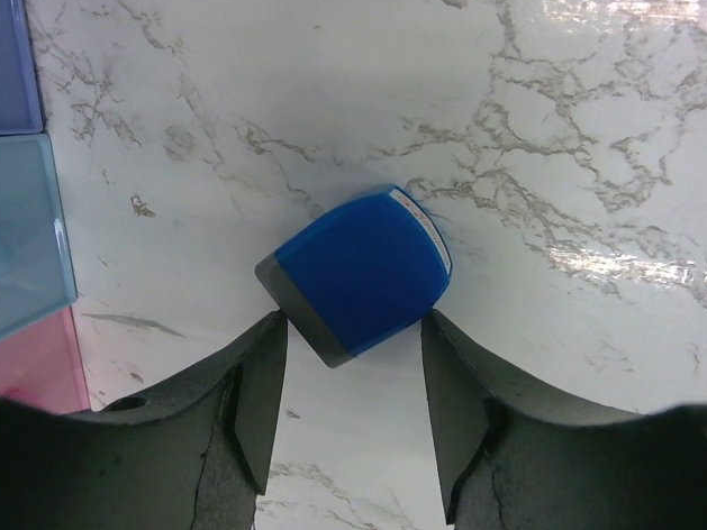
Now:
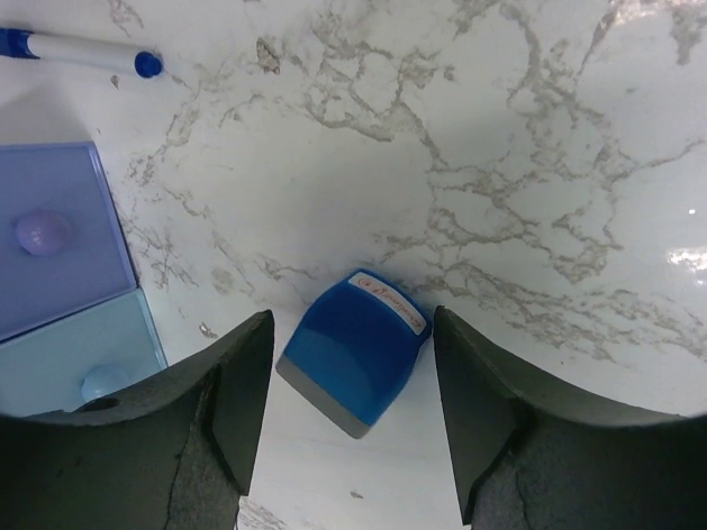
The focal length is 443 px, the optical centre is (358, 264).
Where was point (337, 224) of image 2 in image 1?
[361, 97]
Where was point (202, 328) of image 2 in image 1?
[135, 201]
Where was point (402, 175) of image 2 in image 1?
[462, 54]
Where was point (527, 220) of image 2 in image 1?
[586, 136]
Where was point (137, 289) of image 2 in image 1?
[42, 134]
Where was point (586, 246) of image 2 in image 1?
[636, 175]
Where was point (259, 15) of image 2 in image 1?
out of view
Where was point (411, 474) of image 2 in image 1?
[366, 395]
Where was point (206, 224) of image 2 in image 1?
[173, 63]
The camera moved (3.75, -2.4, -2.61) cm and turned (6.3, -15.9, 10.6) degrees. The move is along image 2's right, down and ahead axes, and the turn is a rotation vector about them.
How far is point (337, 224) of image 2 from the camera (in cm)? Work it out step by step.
Match in image 1: (361, 97)
Lens distortion: small
Corrected for the turn = (361, 97) rotated by (-6.3, 15.9, -10.6) degrees = (458, 137)
Parallax in x = 458 − 337 = 121 px
Pixels from centre = 458 − 358 = 100 px
Depth = (focal length × move right − pixels from centre × move ahead) / parallax = (443 × 3.75 − 100 × (-2.61)) / 121 = (1661.25 − (-261)) / 121 = 1922.25 / 121 = 15.9 cm
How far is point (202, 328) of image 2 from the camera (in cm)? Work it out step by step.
Match in image 1: (135, 201)
Lens distortion: small
Corrected for the turn = (135, 201) rotated by (-6.3, 15.9, -10.6) degrees = (271, 281)
Parallax in x = 271 − 202 = 69 px
Pixels from centre = 271 − 358 = -87 px
Depth = (focal length × move right − pixels from centre × move ahead) / parallax = (443 × 3.75 − (-87) × (-2.61)) / 69 = (1661.25 − 227.07) / 69 = 1434.18 / 69 = 20.8 cm
